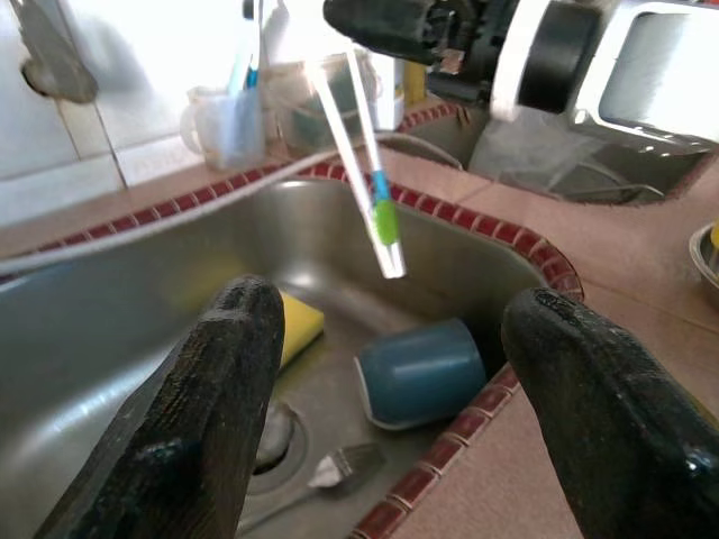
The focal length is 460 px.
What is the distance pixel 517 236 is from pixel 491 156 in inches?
14.43

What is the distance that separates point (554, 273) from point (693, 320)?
0.280 ft

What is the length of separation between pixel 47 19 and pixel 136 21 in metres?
0.116

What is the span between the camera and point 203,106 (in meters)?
0.435

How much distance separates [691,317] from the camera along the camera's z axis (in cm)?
26.7

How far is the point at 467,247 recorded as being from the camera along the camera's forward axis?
0.387m

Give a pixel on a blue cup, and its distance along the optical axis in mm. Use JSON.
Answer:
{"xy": [421, 371], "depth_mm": 358}

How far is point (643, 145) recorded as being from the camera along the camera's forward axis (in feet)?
0.607

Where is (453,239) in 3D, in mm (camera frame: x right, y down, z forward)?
(80, -24, 394)

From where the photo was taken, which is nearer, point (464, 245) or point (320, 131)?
point (464, 245)

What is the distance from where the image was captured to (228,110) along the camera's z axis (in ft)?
1.438

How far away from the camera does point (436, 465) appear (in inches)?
7.65

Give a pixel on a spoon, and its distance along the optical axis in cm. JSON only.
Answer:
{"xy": [337, 466], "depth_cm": 36.4}

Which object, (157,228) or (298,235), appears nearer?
(157,228)

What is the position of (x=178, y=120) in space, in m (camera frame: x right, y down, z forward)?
(-0.191, -0.152, 0.468)

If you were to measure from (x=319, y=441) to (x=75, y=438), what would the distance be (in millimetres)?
207

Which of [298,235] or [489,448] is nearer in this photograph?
[489,448]

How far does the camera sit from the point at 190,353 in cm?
6.9

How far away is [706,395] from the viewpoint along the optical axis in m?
0.220
